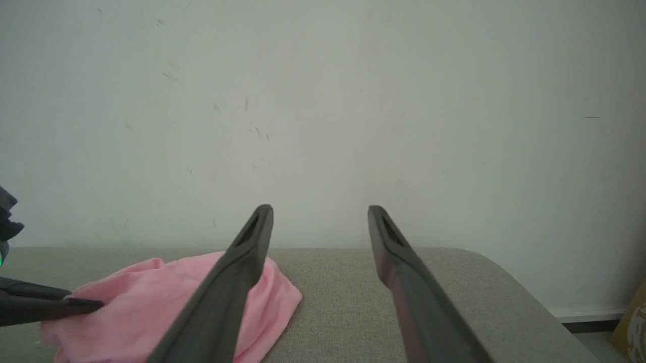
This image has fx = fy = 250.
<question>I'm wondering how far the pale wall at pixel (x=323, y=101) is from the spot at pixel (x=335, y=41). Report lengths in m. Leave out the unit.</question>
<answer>0.107</answer>
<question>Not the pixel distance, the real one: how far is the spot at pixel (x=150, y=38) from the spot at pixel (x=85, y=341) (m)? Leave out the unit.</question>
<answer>0.484</answer>
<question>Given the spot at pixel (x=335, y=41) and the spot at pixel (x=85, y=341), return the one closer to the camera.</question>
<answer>spot at pixel (x=85, y=341)</answer>
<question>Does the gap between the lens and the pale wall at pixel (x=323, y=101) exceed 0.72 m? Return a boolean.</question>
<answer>False</answer>
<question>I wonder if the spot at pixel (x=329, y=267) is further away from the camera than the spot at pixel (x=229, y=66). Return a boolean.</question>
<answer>False</answer>
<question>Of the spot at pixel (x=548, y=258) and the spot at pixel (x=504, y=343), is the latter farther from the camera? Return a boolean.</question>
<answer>False</answer>
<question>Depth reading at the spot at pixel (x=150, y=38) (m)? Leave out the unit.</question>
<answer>0.447</answer>
